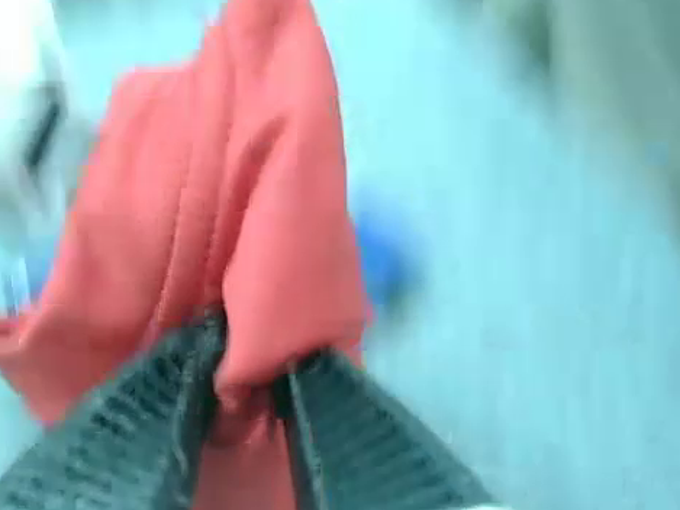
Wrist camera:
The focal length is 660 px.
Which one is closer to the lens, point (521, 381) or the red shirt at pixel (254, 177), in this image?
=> The nearer one is the red shirt at pixel (254, 177).
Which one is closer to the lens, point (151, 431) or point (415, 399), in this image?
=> The nearer one is point (151, 431).
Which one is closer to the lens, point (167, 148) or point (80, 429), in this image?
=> The nearer one is point (80, 429).
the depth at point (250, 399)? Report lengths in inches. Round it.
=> Point (250, 399) sits about 5 inches away.
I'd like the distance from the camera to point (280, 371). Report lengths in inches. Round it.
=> It's roughly 5 inches from the lens.
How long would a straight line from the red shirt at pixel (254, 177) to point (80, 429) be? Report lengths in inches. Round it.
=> 2 inches
